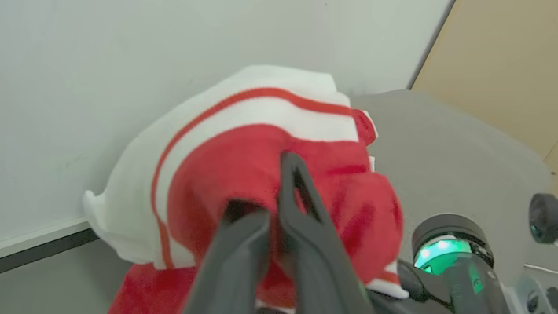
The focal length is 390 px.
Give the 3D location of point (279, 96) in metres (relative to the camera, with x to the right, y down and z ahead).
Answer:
(0.000, -0.020, 0.121)

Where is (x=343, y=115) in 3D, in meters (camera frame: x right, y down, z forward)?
(0.022, -0.014, 0.132)

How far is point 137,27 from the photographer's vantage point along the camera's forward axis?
0.60m

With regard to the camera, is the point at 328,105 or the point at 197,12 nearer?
the point at 328,105

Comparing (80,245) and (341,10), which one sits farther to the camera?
(341,10)

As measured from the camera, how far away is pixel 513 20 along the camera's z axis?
1170 millimetres

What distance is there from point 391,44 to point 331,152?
1299mm

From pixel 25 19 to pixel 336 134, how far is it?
20.96 inches

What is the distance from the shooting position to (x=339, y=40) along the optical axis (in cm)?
106.4

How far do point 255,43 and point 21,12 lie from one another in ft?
1.51

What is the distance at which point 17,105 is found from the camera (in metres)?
0.53

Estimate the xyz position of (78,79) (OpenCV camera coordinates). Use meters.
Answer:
(-0.315, -0.122, 0.581)

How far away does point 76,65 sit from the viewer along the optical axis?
1.852 ft

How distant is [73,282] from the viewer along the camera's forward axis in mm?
730

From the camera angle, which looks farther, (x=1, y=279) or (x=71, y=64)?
(x=1, y=279)

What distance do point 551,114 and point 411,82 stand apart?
1.791ft

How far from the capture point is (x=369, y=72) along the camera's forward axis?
1.30 metres

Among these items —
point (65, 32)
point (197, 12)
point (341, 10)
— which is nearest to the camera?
point (65, 32)

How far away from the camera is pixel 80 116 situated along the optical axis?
0.62 metres

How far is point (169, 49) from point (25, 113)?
0.840 feet

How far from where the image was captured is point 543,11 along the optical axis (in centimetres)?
110.6

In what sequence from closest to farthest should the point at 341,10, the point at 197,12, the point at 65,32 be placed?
1. the point at 65,32
2. the point at 197,12
3. the point at 341,10

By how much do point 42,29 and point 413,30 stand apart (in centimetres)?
121.9
